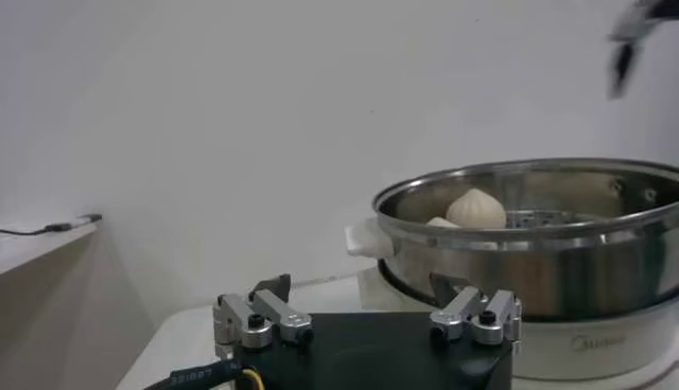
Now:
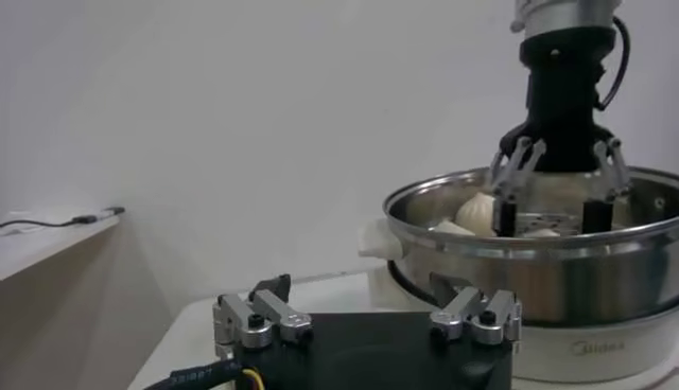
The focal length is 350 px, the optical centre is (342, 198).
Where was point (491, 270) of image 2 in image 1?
[486, 264]
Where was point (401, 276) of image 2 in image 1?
[393, 276]
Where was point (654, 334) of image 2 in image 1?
[653, 326]
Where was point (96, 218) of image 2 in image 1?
[70, 226]
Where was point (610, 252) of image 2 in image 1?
[606, 242]
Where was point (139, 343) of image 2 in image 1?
[119, 357]
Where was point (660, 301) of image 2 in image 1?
[659, 292]
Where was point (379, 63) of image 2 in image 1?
[365, 63]
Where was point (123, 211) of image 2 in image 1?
[100, 218]
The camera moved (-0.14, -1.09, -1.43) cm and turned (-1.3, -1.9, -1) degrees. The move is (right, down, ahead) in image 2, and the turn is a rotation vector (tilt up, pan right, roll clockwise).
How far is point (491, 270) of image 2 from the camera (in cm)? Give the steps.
In image 1: (486, 264)
Lens distortion: small
Without the rotation = (486, 264) rotated by (1.3, 1.9, 1) degrees = (498, 259)
Shift in y = 259 − 270 = -11 px
Pixels from centre = 259 − 198 = 61 px
Depth = (focal length × move down − pixels from centre × move ahead) / shift = (350 × (-1.09) − 61 × (-1.43)) / (-11) = (-381.5 − (-87.23)) / (-11) = -294.27 / (-11) = 26.8 cm
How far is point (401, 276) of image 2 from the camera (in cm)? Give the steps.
In image 1: (393, 276)
Lens distortion: small
Without the rotation = (393, 276) rotated by (1.3, 1.9, 1) degrees = (403, 269)
Shift in y = 269 − 276 = -7 px, too small to triangulate
Depth ≈ 37.3 cm
